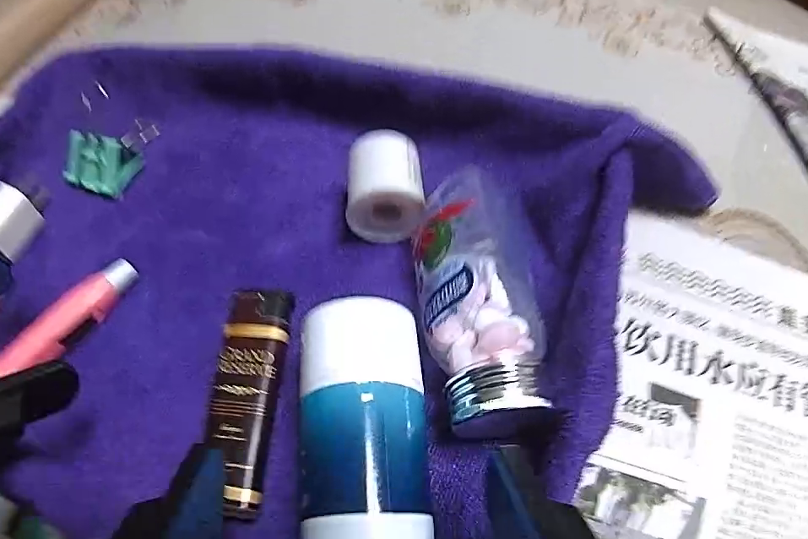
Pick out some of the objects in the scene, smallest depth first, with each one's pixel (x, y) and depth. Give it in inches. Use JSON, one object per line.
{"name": "clear candy bottle", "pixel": [480, 319], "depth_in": 5.7}
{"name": "white tape roll", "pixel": [386, 198], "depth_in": 7.1}
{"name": "green binder clip", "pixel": [102, 165], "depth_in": 9.0}

